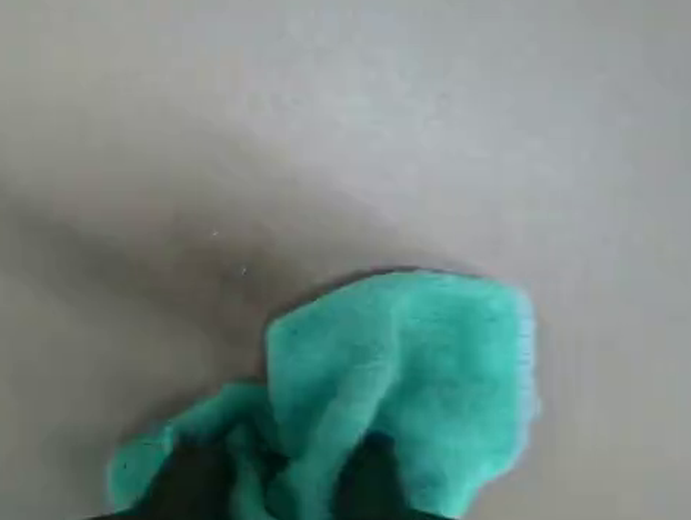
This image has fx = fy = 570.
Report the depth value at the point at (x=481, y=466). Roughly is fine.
The camera is 17 cm from the point at (x=481, y=466).
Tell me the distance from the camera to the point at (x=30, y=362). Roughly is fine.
Roughly 18 cm from the viewpoint.
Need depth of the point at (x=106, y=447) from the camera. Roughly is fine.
It's roughly 19 cm from the lens.
